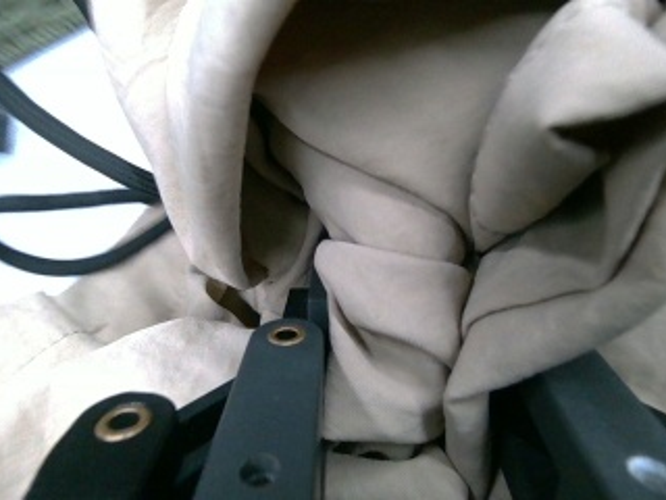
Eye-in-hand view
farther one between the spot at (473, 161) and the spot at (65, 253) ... The spot at (65, 253)
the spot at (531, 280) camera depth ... 6 centimetres
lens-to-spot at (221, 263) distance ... 9 centimetres
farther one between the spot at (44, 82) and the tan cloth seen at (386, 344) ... The spot at (44, 82)
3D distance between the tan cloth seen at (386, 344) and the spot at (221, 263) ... 3 centimetres
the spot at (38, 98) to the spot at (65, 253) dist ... 8 centimetres
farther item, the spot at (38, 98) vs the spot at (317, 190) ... The spot at (38, 98)
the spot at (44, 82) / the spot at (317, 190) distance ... 19 centimetres
